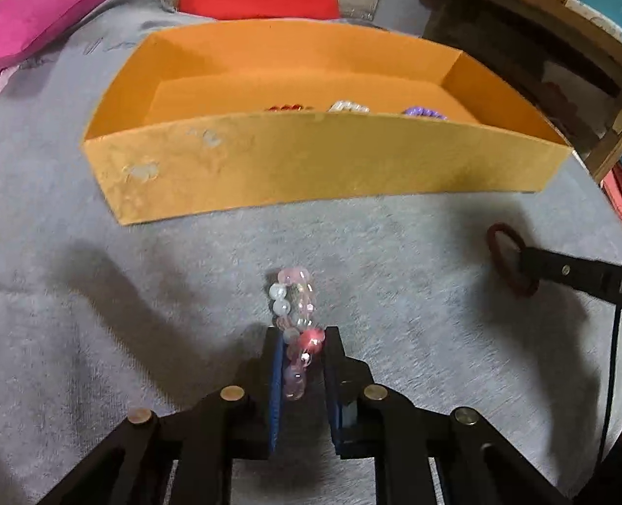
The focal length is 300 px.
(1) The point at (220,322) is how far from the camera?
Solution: 0.129 meters
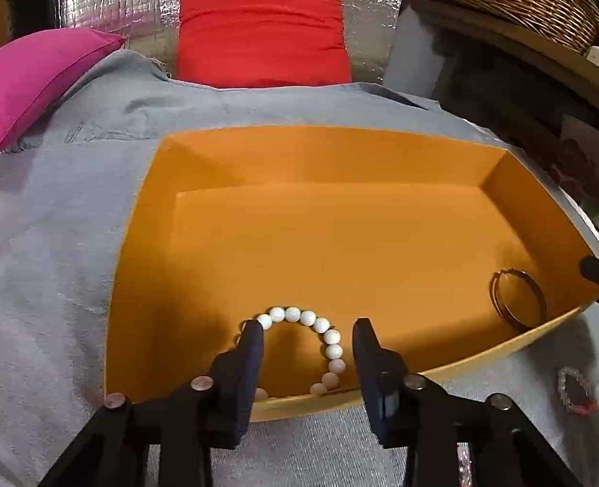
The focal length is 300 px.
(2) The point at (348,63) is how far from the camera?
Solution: 0.605 meters
